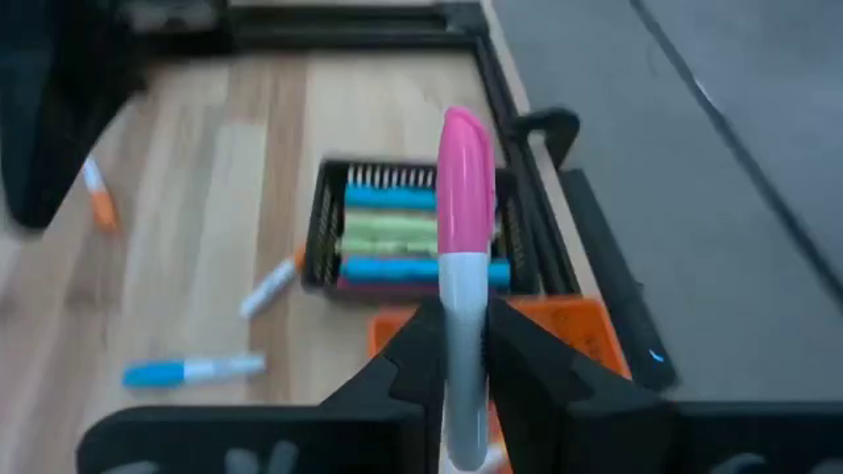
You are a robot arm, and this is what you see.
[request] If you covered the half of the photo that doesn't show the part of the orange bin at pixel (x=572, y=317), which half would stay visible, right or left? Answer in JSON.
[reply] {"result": "right"}
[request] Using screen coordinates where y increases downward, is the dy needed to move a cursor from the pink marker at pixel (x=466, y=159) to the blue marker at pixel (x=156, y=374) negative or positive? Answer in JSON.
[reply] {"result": "positive"}
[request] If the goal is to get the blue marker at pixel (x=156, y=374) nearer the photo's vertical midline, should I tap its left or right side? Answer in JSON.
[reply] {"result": "left"}
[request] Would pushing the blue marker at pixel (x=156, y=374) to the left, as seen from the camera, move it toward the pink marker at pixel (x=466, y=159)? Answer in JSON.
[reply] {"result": "no"}
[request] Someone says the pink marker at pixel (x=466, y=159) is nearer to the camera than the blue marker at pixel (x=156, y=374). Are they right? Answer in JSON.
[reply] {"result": "yes"}
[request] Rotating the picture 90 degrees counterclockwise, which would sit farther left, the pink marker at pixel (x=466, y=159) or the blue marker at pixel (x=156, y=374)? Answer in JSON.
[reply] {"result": "the pink marker"}
